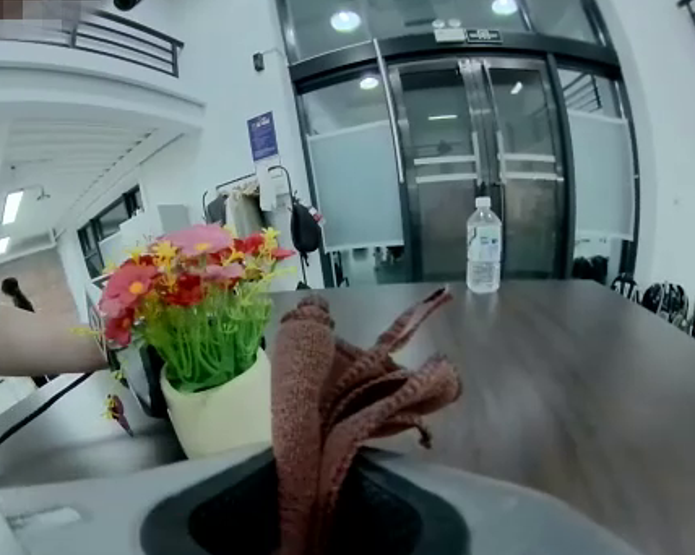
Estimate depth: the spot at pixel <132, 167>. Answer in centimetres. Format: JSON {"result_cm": 265.9}
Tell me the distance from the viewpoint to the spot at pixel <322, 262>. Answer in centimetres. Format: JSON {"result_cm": 265.4}
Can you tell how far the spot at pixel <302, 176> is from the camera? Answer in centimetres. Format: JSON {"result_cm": 239.9}
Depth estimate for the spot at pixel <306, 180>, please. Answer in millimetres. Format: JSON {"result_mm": 2447}
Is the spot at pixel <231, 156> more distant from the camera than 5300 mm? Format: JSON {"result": false}
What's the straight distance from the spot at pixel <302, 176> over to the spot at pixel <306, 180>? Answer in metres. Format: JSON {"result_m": 0.064}
